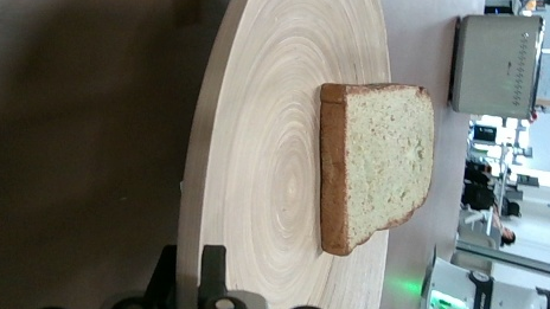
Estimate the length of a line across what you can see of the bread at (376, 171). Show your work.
True size: about 9.8 cm
Opposite edges: (376, 84), (376, 230)
Size in the image = 230 - 84 = 146 px
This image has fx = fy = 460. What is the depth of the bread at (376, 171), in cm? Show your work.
Distance from the camera = focal length * true size / size in the image = 460 * 9.8 / 146 = 30.9 cm
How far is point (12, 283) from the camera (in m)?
0.177
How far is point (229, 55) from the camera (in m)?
0.148
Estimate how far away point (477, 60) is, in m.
1.096
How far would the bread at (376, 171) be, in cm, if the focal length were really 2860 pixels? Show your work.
Distance from the camera = focal length * true size / size in the image = 2860 * 9.8 / 146 = 192.0 cm
